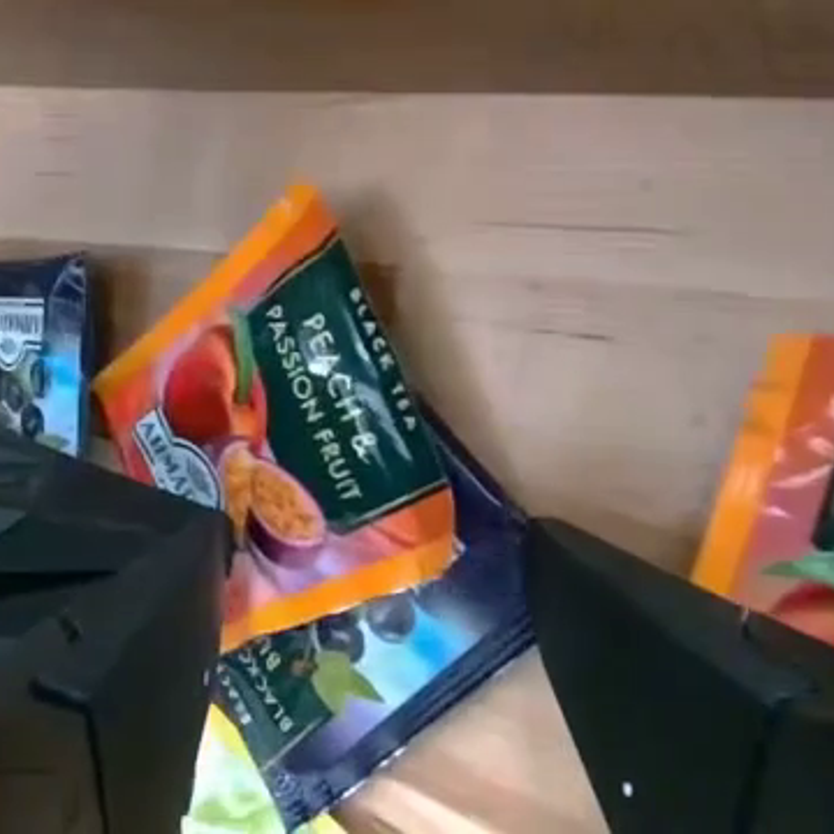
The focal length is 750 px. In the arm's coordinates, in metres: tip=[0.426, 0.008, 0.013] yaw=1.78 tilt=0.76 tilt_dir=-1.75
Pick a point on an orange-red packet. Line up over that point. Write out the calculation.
Orange-red packet: at (260, 404)
Spot straight below the gripper: (429, 534)
Offset right in the image: about -0.033 m
Offset up in the image: about 0.019 m
Image right, in the arm's axes = (cos(yaw), sin(yaw)) = (cos(1.78), sin(1.78)) = (-0.208, 0.978)
Image up, in the arm's axes = (-sin(yaw), cos(yaw)) = (-0.978, -0.208)
Move = offset right * image right + offset up * image up = -0.033 * (-0.208, 0.978) + 0.019 * (-0.978, -0.208) = (-0.012, -0.036) m
Goal = tip + move = (0.426, 0.008) + (-0.012, -0.036) = (0.414, -0.028) m
Distance to move = sqrt((-0.012)^2 + (-0.036)^2) = 0.038 m
Already lined up (within 0.02 m)? 0.038 >= 0.02, so no
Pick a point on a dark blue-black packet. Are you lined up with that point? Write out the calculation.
Dark blue-black packet: at (337, 684)
Spot straight below the gripper: (429, 534)
Offset right in the image: about -0.020 m
Offset up in the image: about -0.031 m
Image right, in the arm's axes = (cos(yaw), sin(yaw)) = (cos(1.78), sin(1.78)) = (-0.208, 0.978)
Image up, in the arm's axes = (-sin(yaw), cos(yaw)) = (-0.978, -0.208)
Move = offset right * image right + offset up * image up = -0.020 * (-0.208, 0.978) + (-0.031) * (-0.978, -0.208) = (0.034, -0.013) m
Goal = tip + move = (0.426, 0.008) + (0.034, -0.013) = (0.460, -0.005) m
Distance to move = sqrt(0.034^2 + (-0.013)^2) = 0.036 m
Lined up (within 0.02 m)? 0.036 >= 0.02, so no
